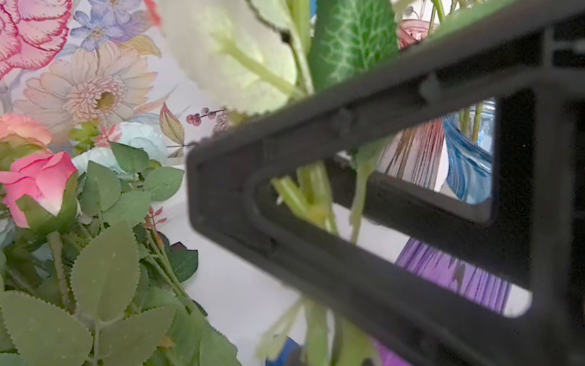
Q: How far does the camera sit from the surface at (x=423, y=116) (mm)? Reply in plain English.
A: Along the camera's viewing axis, the surface at (x=423, y=116) is 63 millimeters out.
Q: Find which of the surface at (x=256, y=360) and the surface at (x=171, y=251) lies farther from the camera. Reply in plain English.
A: As for the surface at (x=256, y=360) and the surface at (x=171, y=251), the farther away is the surface at (x=171, y=251).
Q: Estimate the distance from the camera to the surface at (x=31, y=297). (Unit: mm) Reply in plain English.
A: In this image, the depth of the surface at (x=31, y=297) is roughly 288 millimeters.
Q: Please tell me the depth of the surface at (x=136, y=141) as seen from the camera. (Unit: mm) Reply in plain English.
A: The range from the camera to the surface at (x=136, y=141) is 493 millimeters.
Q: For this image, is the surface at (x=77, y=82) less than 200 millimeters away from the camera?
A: No.
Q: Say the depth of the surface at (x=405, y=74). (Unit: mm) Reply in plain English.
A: The depth of the surface at (x=405, y=74) is 61 millimeters.
